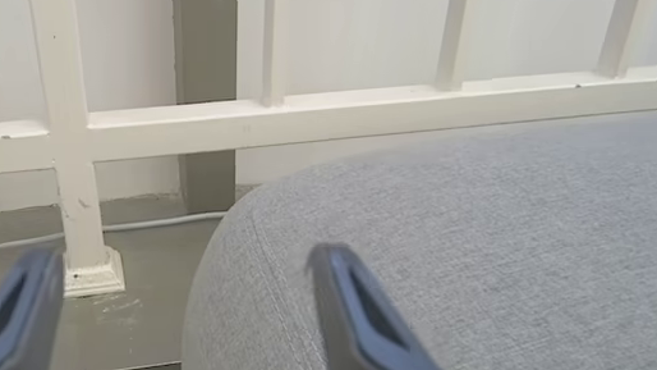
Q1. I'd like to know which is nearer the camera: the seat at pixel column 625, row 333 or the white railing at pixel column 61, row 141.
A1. the seat

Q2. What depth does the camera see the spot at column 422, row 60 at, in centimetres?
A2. 92.9 centimetres

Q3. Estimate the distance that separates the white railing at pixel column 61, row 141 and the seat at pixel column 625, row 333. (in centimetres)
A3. 48.6 centimetres

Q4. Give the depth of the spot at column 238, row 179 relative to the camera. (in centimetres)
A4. 88.1 centimetres

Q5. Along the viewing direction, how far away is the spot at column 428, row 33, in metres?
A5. 0.916 metres

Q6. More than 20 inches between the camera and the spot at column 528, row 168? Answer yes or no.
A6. no

